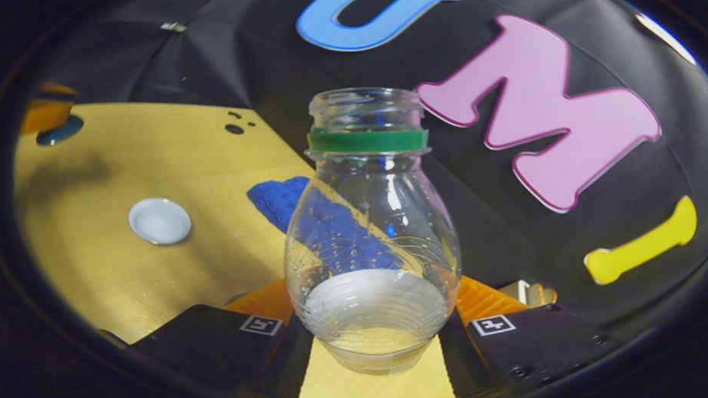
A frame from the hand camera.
Which is more close to camera, the point at 259,129 or the point at 284,309? The point at 284,309
Which is closer: the point at 503,274, the point at 223,88? The point at 503,274
Does the point at 527,85 fall at a range of less than 110 mm from the camera? No
the depth at the point at 424,216 in millimeters? 74 mm
Where along the depth axis is the point at 326,28, counting from the camera in millimeters? 316 mm
